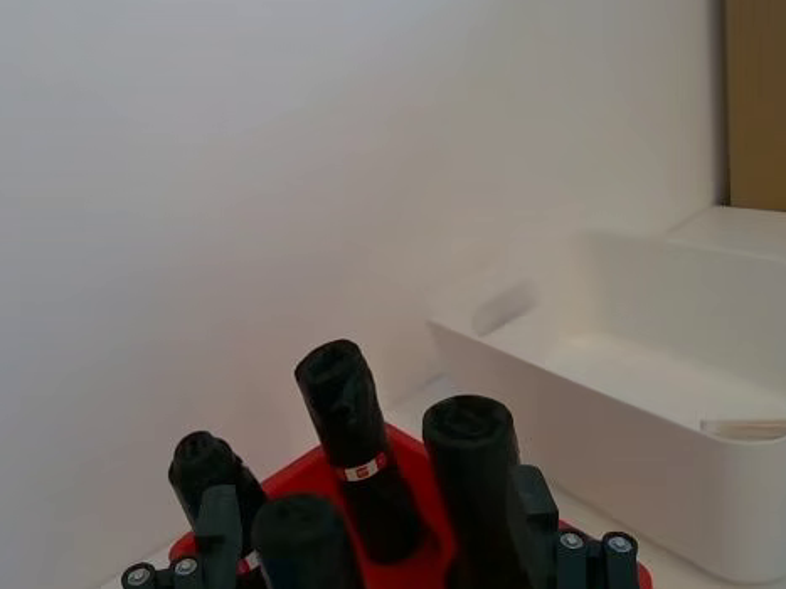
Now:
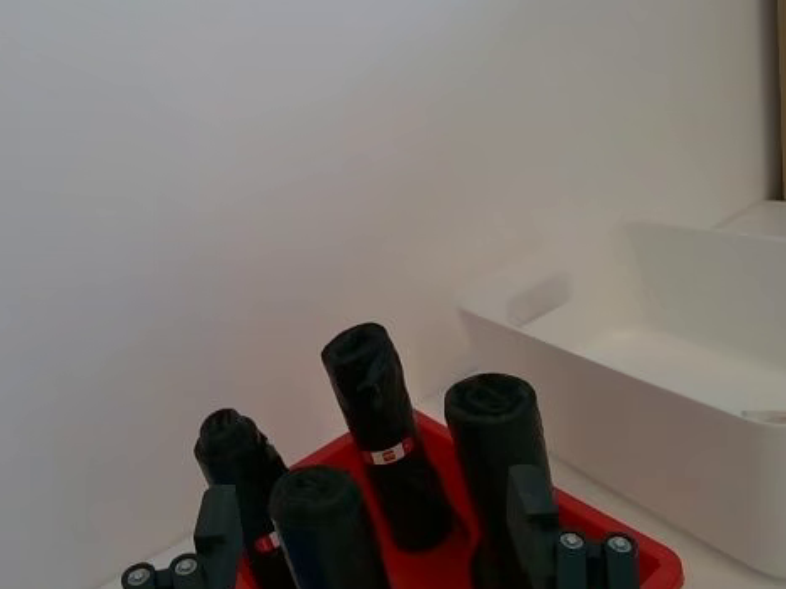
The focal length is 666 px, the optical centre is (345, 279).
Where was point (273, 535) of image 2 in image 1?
[250, 557]
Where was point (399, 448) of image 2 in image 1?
[373, 464]
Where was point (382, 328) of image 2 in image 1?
[355, 346]
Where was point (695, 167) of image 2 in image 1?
[650, 175]
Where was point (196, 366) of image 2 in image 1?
[163, 381]
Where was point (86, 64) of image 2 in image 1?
[48, 75]
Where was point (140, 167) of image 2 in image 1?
[105, 180]
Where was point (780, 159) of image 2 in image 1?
[727, 166]
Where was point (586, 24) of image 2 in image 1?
[547, 35]
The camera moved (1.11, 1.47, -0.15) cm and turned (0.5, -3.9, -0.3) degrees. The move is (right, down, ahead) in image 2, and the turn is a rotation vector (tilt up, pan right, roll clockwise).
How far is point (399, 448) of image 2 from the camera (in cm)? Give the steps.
In image 1: (373, 464)
Lens distortion: small
Corrected for the turn = (373, 464) rotated by (-0.5, 3.9, 0.3) degrees = (418, 472)
Parallax in y = 472 - 448 = 24 px
Pixels from centre = 472 - 279 = 193 px
Depth = (focal length * move down - pixels from centre * move ahead) / parallax = (666 * 1.47 - 193 * (-0.15)) / 24 = (979.02 - (-28.95)) / 24 = 1007.97 / 24 = 42.0 cm
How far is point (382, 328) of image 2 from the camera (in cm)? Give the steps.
In image 1: (355, 346)
Lens distortion: small
Corrected for the turn = (355, 346) rotated by (-0.5, 3.9, 0.3) degrees = (400, 352)
Parallax in y = 352 - 328 = 24 px
Pixels from centre = 352 - 279 = 73 px
Depth = (focal length * move down - pixels from centre * move ahead) / parallax = (666 * 1.47 - 73 * (-0.15)) / 24 = (979.02 - (-10.95)) / 24 = 989.97 / 24 = 41.2 cm
